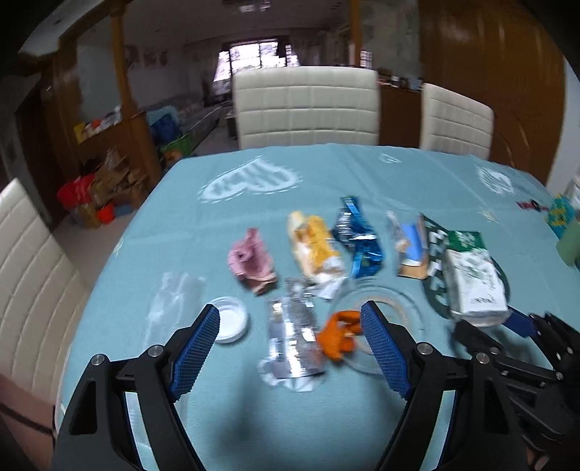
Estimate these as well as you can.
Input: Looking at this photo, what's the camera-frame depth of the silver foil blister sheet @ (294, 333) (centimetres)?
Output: Roughly 15.3 cm
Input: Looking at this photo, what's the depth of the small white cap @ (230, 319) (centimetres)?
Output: Roughly 17.1 cm
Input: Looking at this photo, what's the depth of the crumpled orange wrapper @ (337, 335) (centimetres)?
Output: Roughly 13.7 cm
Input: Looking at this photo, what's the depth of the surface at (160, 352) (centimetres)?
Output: Roughly 6.6 cm
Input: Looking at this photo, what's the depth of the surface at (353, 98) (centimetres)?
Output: Roughly 48.2 cm
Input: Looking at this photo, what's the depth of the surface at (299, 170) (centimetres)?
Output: Roughly 37.0 cm
